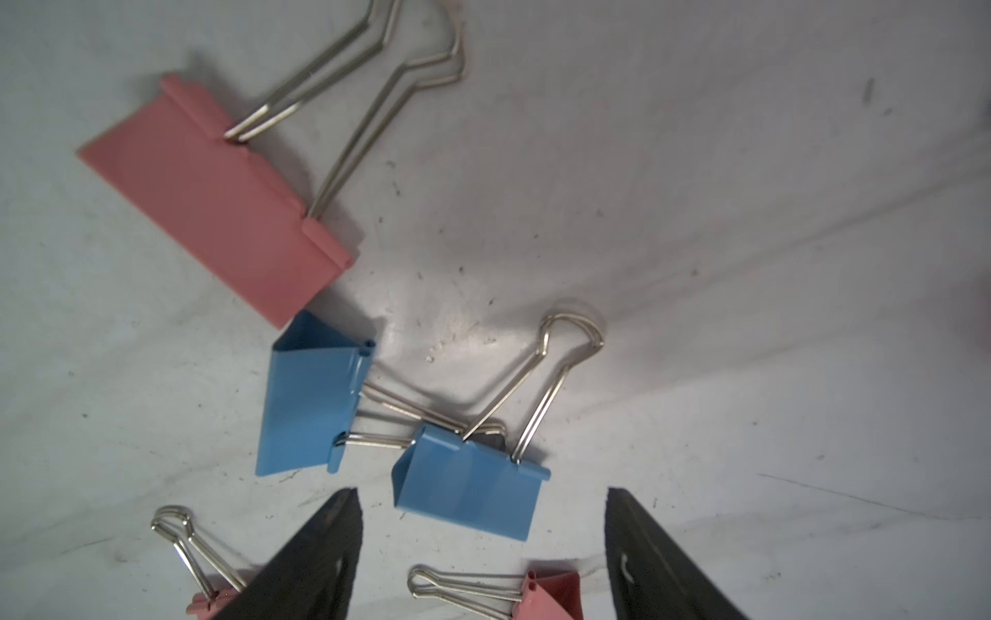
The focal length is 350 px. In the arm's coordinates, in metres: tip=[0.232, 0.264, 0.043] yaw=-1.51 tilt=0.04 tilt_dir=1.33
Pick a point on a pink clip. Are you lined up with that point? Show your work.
Pink clip: pixel (214, 198)
Spot straight below the gripper: (489, 429)
Offset right in the picture ~ -0.065 m
Offset up in the picture ~ 0.074 m
Picture right, in the arm's axes = (cos(yaw), sin(yaw)) = (cos(-1.51), sin(-1.51)) = (0.061, -0.998)
Picture up, in the arm's axes = (-sin(yaw), cos(yaw)) = (0.998, 0.061)
Move = offset right * picture right + offset up * picture up = -0.065 * (0.061, -0.998) + 0.074 * (0.998, 0.061) = (0.070, 0.069) m
Goal = tip + move = (0.232, 0.264) + (0.070, 0.069) = (0.302, 0.333) m
Length of the move = sqrt(0.070**2 + 0.069**2) = 0.098 m
Lined up (within 0.02 m)? 0.098 >= 0.02, so no
